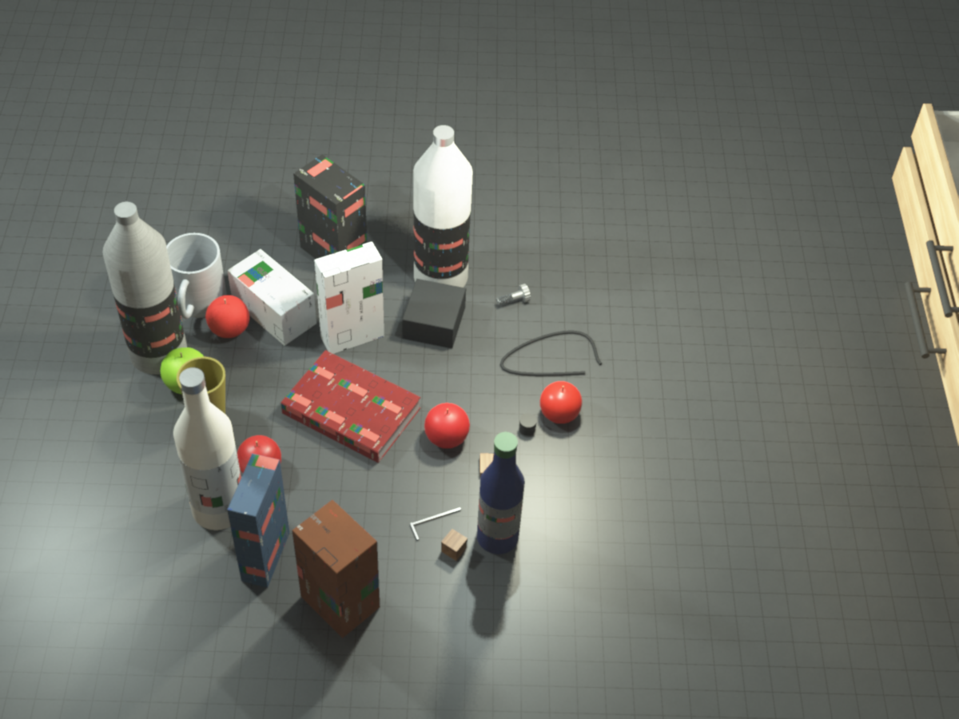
The bottle at pixel <501, 498> lies at roughly 1.83 meters from the camera.
The picture puts the block at pixel <454, 544> at a depth of 1.92 meters.
The surface at <798, 48> is at a depth of 2.66 meters.
